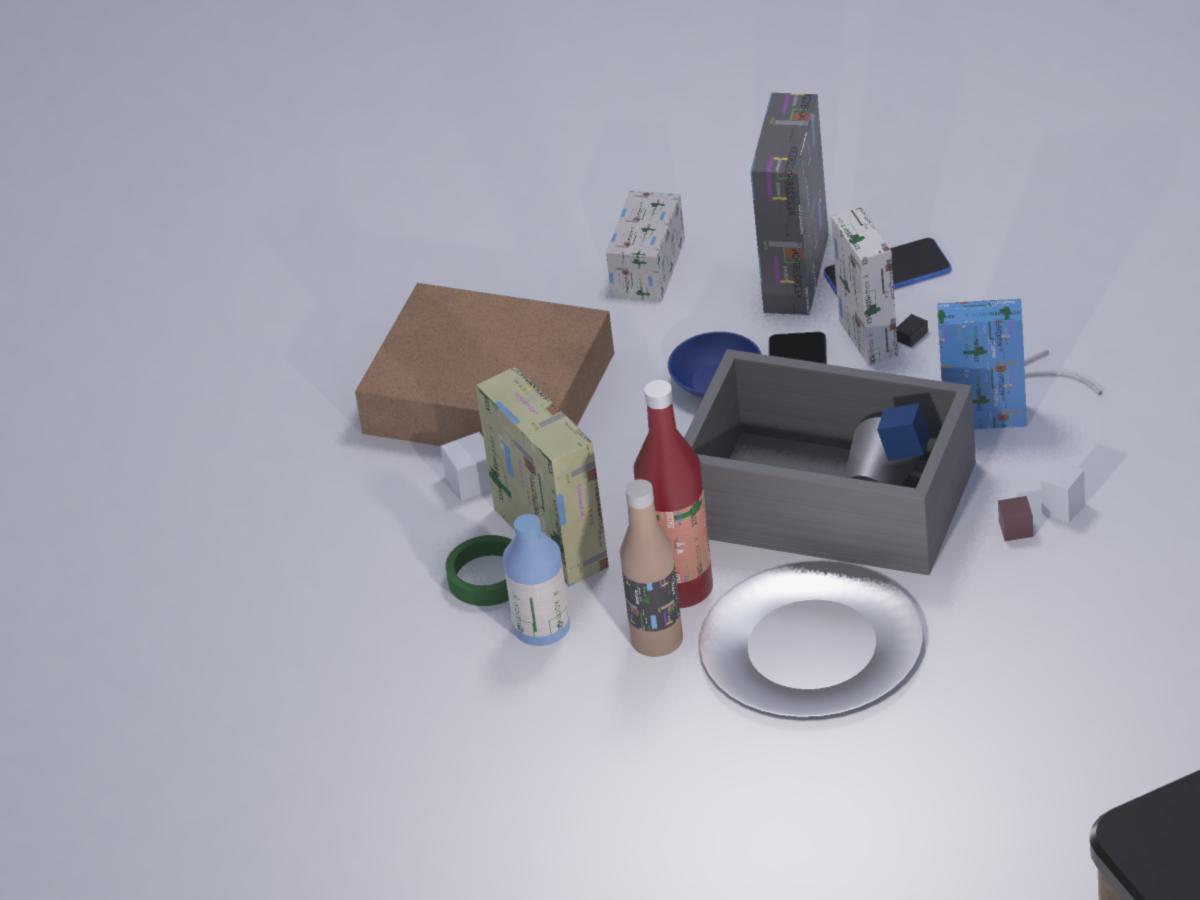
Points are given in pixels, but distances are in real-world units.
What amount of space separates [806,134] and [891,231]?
0.26 m

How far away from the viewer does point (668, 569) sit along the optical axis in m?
4.93

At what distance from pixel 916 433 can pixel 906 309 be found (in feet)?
1.28

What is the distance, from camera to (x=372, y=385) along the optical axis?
17.395 ft

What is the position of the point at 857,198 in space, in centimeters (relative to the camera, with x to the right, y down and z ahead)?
(32.7, -32.0, 559.5)

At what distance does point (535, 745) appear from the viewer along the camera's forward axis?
4.91m

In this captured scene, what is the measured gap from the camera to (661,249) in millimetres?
5448

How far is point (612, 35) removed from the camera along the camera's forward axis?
590.9cm

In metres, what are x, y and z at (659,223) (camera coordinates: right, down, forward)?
(0.074, -0.282, 5.478)

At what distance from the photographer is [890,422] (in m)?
5.07

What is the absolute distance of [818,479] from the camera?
5022 millimetres

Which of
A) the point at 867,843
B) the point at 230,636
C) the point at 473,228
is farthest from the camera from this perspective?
the point at 473,228

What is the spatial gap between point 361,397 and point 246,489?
0.581 ft

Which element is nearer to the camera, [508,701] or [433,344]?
[508,701]

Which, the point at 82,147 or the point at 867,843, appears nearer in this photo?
the point at 867,843

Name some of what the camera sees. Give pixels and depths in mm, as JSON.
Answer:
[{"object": "plate", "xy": [811, 638], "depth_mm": 4995}, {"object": "box", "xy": [986, 358], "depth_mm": 5167}]

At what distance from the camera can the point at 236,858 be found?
4.83 m

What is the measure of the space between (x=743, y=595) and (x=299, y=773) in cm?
55.2
